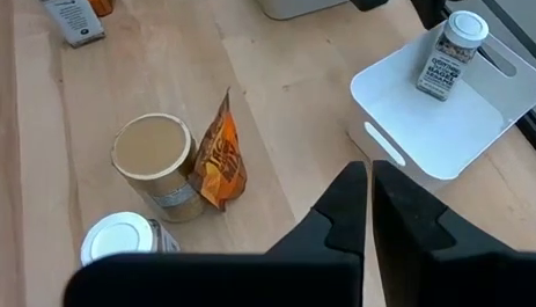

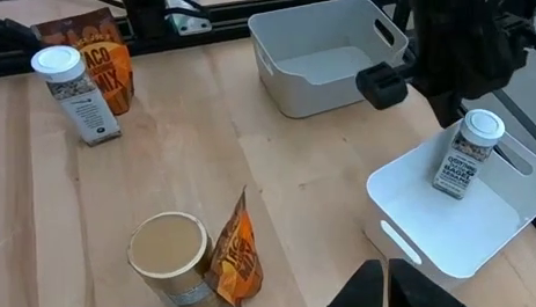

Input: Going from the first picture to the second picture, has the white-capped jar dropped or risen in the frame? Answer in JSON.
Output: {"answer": "dropped"}
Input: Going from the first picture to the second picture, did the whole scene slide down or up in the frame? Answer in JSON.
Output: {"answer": "down"}
